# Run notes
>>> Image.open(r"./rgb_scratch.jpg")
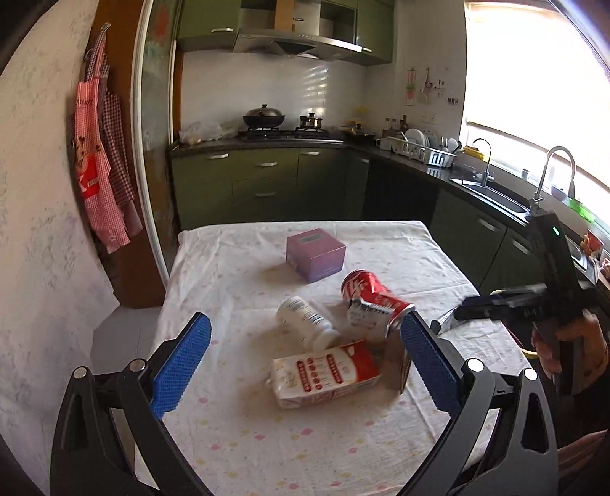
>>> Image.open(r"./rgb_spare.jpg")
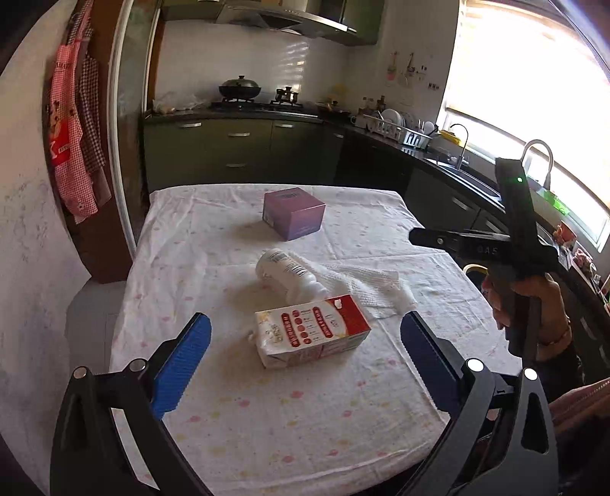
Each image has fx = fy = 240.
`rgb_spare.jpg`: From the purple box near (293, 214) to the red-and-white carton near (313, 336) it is 20.3 cm.
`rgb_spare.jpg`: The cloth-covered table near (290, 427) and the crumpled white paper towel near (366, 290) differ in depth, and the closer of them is the cloth-covered table.
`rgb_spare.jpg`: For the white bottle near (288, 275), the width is 4.2 cm.
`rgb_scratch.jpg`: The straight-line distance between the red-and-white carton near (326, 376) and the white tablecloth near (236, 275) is 24.8 cm.
